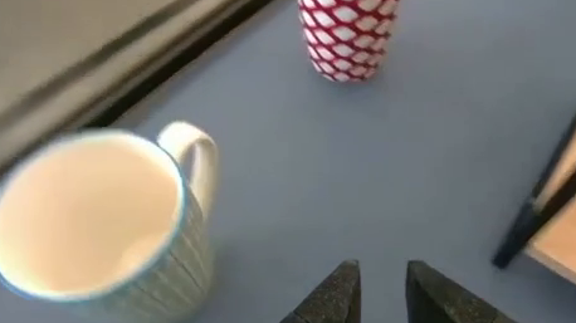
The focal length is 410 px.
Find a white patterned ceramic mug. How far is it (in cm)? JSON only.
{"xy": [96, 245], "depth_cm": 23.6}
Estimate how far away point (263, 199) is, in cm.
30.6
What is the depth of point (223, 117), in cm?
34.1
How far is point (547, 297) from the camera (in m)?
0.278
